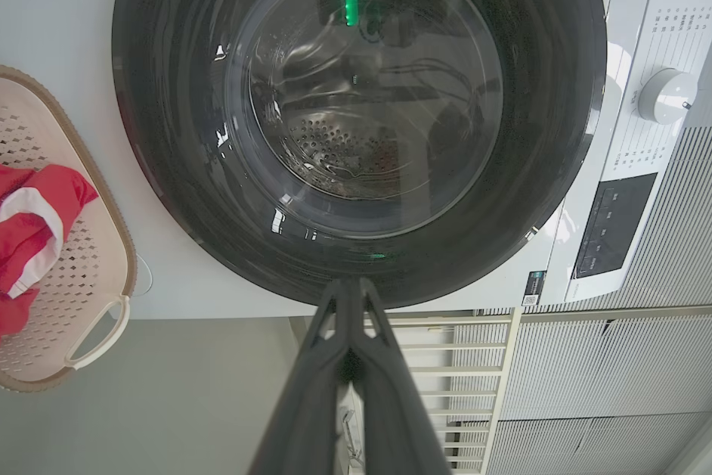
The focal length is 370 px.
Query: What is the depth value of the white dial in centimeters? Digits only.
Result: 36.8
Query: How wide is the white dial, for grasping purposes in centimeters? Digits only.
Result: 5.3
